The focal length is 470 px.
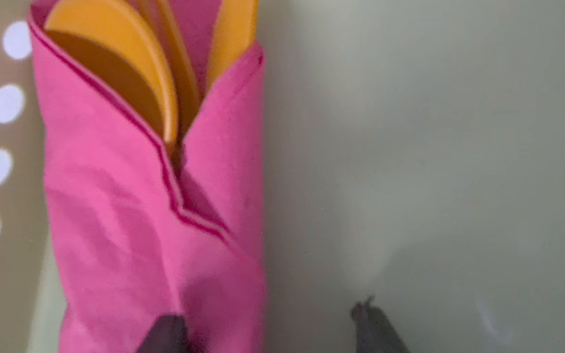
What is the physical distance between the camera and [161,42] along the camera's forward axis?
10.1 cm

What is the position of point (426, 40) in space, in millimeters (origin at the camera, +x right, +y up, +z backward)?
(29, 26, -93)

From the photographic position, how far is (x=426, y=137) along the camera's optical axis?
9.5cm

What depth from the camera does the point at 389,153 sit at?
0.098 meters

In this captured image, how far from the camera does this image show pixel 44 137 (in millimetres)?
121

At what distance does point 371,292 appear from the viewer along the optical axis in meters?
0.102

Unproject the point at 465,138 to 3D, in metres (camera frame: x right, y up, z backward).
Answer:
(0.035, 0.008, -0.093)

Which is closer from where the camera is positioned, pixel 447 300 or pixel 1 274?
pixel 447 300

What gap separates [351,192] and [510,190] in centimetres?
3.0

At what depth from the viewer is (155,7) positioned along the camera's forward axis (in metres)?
0.101

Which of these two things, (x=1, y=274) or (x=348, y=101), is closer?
(x=348, y=101)

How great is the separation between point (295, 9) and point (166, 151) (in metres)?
0.040

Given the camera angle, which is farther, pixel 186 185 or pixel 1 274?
pixel 1 274

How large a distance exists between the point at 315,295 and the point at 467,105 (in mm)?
48

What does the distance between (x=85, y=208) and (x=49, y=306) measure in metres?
0.044

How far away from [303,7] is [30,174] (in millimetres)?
80

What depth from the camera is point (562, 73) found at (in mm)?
86

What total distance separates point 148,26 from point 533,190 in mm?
81

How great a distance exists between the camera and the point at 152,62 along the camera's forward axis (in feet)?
0.310

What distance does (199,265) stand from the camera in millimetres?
94

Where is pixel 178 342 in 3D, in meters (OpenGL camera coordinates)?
(-0.019, -0.027, -0.093)
